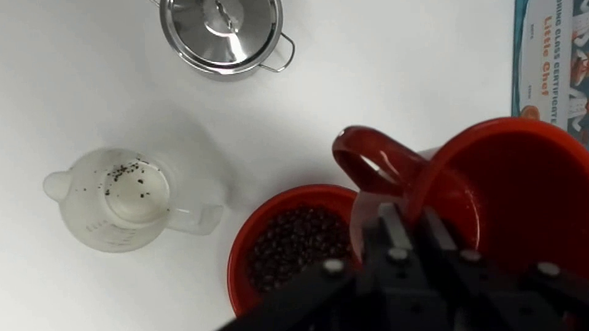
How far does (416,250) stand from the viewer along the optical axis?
136mm

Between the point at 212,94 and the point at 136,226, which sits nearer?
the point at 136,226

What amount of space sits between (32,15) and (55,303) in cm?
26.3

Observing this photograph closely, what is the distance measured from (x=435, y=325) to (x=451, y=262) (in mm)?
39

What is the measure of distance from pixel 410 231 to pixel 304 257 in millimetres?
289

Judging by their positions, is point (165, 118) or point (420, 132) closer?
point (165, 118)

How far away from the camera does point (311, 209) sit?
1.427 feet

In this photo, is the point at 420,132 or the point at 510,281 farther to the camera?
the point at 420,132

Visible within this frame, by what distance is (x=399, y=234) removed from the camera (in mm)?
142

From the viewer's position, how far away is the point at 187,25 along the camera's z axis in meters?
0.377

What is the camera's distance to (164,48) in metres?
0.437

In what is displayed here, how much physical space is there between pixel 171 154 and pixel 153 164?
19 mm

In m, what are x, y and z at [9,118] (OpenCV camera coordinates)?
(-0.254, -0.042, 0.424)

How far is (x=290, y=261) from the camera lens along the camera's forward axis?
0.431m

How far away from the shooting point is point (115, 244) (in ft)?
1.181

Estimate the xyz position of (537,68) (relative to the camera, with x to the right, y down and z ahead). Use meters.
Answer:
(0.245, -0.098, 0.444)

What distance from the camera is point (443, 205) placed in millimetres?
233

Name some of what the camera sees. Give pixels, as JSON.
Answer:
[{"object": "small glossy red cylindrical mug", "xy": [521, 193]}]
